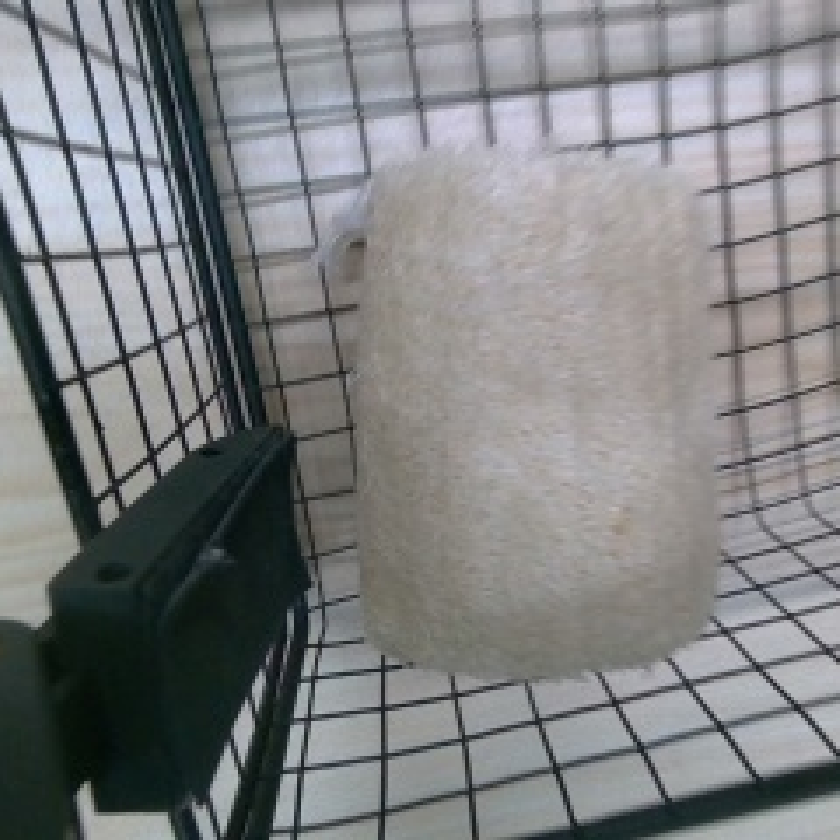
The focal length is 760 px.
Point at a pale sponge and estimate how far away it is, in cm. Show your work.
Location: (544, 533)
Opposite edges: (524, 156), (543, 673)
Span in the image = √((543 − 524)² + (673 − 156)²) = 517 px
Physical span ≈ 7.3 cm
Distance = focal length × physical span / span in the image = 760 × 7.3 / 517 = 10.7 cm
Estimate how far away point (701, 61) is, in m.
0.161
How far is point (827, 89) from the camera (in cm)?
16.7
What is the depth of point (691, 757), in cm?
20.4
